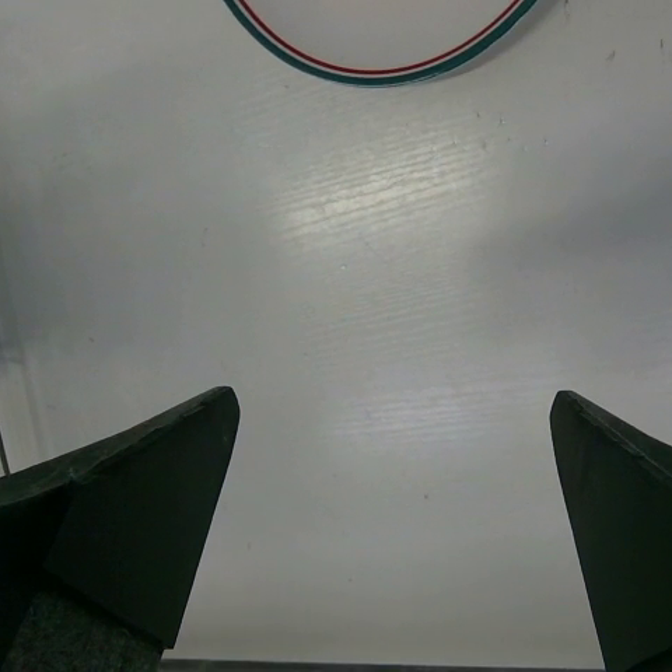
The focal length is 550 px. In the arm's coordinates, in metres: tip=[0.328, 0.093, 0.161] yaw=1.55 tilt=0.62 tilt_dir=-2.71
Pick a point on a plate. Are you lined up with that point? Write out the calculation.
Plate: pixel (364, 42)
Spot straight below the gripper: (487, 285)
Error right in the image ≈ -0.061 m
Error up in the image ≈ 0.114 m
Image right, in the arm's axes = (cos(yaw), sin(yaw)) = (cos(1.55), sin(1.55)) = (0.021, 1.000)
Image up, in the arm's axes = (-sin(yaw), cos(yaw)) = (-1.000, 0.021)
Move = error right × image right + error up × image up = -0.061 × (0.021, 1.000) + 0.114 × (-1.000, 0.021) = (-0.115, -0.059) m
Target = tip + move = (0.328, 0.093) + (-0.115, -0.059) = (0.213, 0.034) m
Length of the move = √((-0.115)² + (-0.059)²) = 0.129 m
Lined up (within 0.02 m)? 0.129 ≥ 0.02, so no
